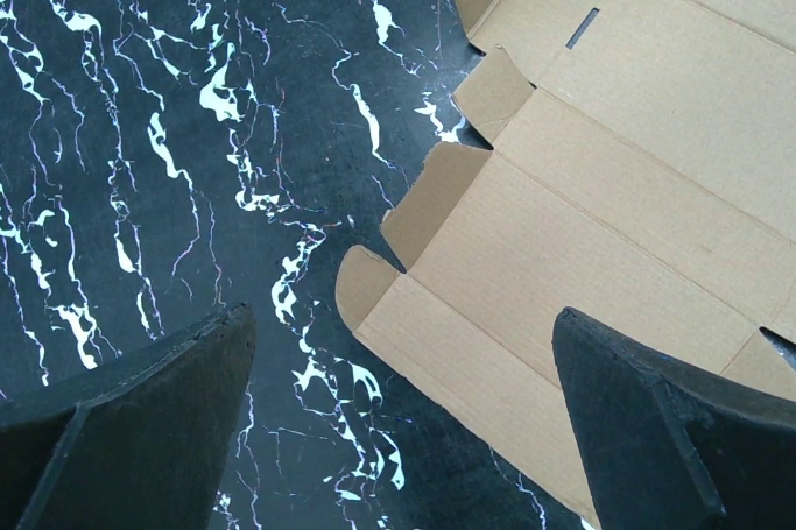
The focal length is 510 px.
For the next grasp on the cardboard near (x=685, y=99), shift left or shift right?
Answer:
For the cardboard, it's right.
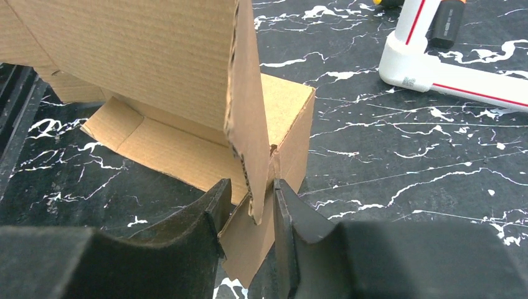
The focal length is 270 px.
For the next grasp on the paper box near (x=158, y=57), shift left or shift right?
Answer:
For the paper box near (x=158, y=57), it's left.
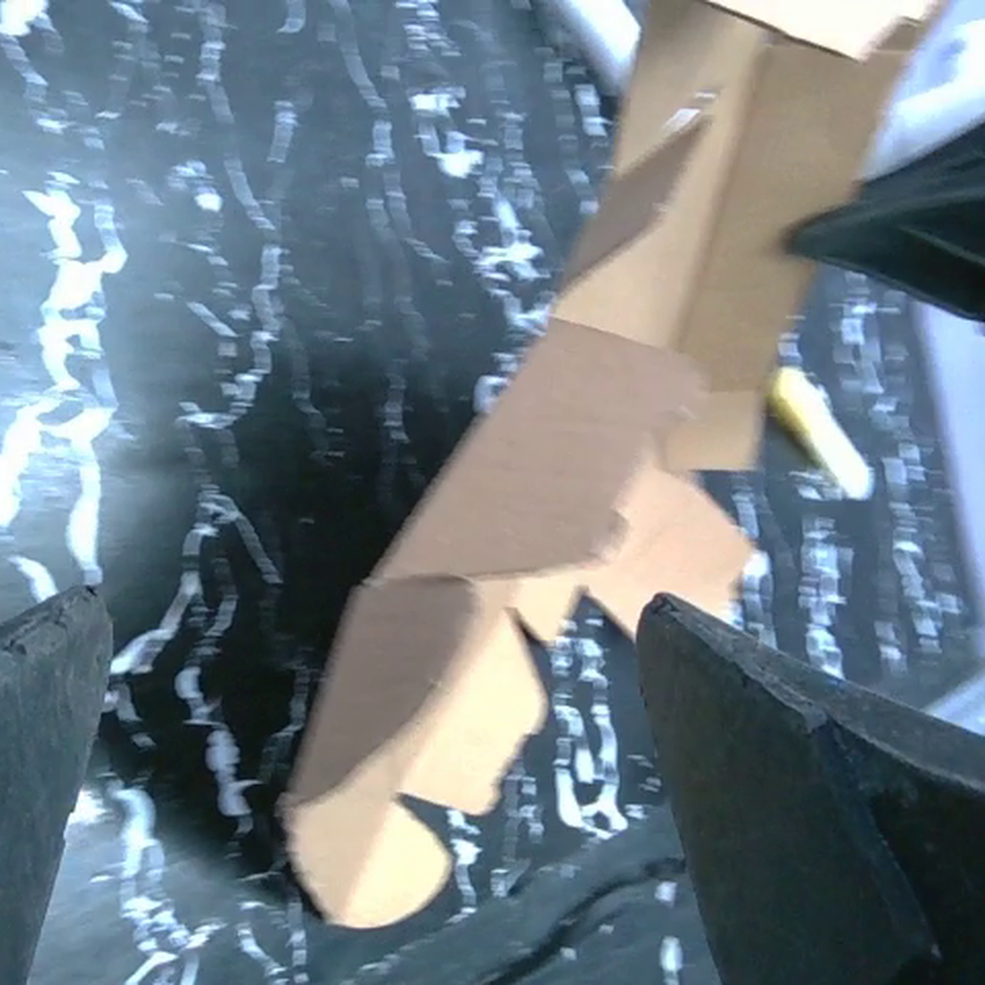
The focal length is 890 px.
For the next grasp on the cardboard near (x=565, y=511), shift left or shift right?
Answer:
For the cardboard, it's right.
